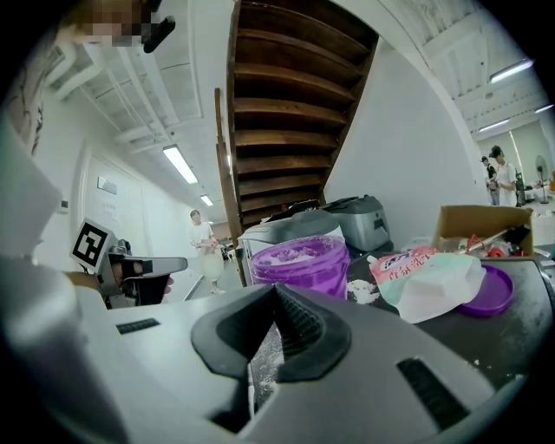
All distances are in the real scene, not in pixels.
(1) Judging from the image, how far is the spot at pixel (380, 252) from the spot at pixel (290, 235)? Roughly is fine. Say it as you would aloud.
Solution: fourteen inches
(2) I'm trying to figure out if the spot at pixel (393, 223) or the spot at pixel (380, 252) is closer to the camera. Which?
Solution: the spot at pixel (380, 252)
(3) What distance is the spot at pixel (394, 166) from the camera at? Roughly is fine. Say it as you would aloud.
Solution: thirty-five inches
